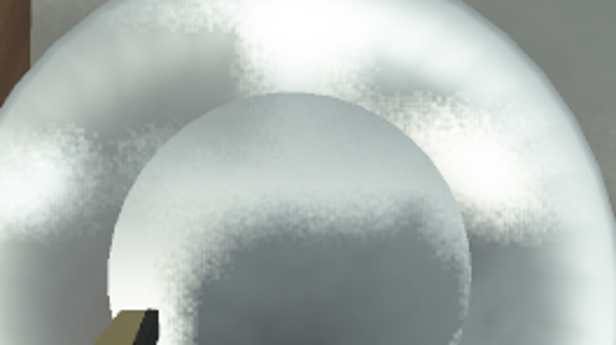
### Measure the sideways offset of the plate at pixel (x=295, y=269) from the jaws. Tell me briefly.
Roughly 2.1 cm left for the plate.

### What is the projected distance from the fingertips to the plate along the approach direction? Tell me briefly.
Approximately 10.0 cm.

